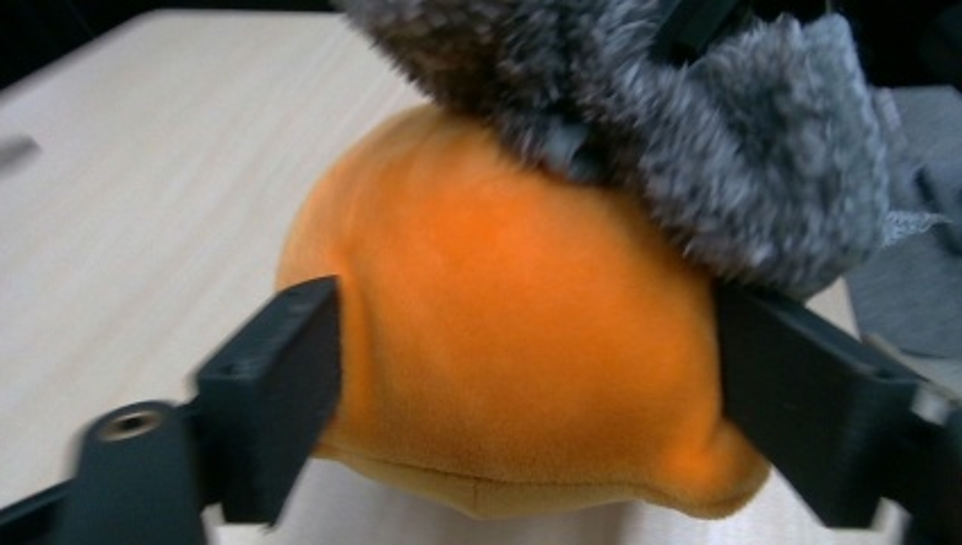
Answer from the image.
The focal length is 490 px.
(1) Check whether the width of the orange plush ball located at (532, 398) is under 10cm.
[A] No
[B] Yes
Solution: [B]
